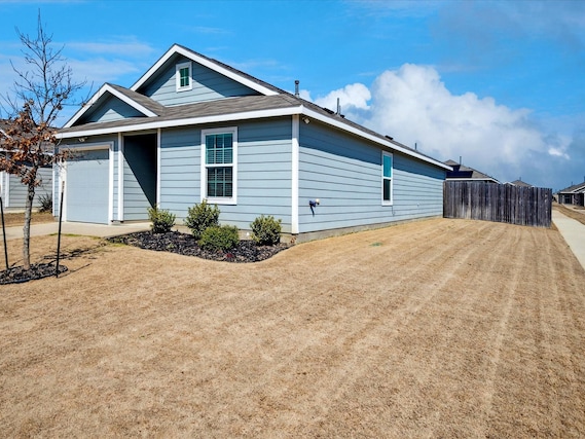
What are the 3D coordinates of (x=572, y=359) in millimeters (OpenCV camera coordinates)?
(2741, 1371, 3954)

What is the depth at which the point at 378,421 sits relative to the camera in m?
2.81

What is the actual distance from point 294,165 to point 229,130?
2.14 m

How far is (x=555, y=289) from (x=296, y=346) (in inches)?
198

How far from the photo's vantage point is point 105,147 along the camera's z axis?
12548mm

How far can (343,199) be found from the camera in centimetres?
1195

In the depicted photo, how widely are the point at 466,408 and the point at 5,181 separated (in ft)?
72.5

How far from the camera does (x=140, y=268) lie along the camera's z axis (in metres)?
6.94

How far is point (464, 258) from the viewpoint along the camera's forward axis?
8921 mm

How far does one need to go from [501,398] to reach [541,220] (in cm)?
2004

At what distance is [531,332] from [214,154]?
8296mm

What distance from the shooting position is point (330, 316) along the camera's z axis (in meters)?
4.92

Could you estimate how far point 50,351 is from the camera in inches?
150

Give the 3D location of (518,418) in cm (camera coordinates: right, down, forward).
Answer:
(163, 144, 291)

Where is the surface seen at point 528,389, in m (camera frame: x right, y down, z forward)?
(1.96, 1.41, 3.33)

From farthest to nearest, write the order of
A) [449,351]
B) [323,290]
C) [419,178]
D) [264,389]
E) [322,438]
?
[419,178] > [323,290] > [449,351] > [264,389] > [322,438]

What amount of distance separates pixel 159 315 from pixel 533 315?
476 cm

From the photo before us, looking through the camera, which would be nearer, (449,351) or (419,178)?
(449,351)

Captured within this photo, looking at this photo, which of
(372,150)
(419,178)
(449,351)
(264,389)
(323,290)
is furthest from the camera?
(419,178)

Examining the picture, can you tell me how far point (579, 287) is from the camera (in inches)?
270

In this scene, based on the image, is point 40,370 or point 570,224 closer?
point 40,370

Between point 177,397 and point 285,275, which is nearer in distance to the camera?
point 177,397

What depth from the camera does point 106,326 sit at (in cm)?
445
